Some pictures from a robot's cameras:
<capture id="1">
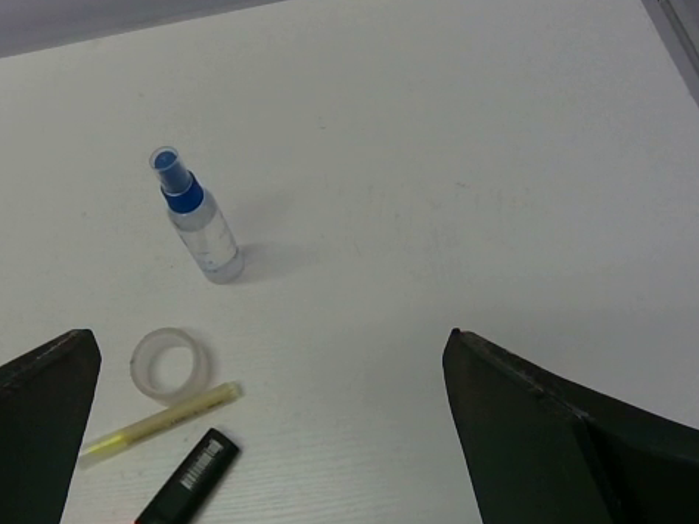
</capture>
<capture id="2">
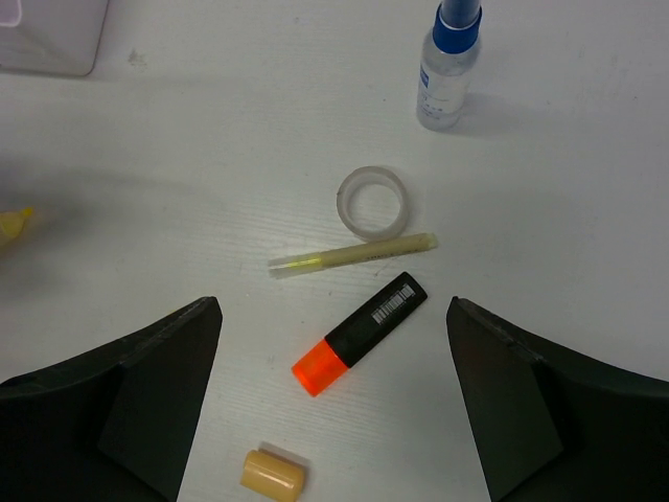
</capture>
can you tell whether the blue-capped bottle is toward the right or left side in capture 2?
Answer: right
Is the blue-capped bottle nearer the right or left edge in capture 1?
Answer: left
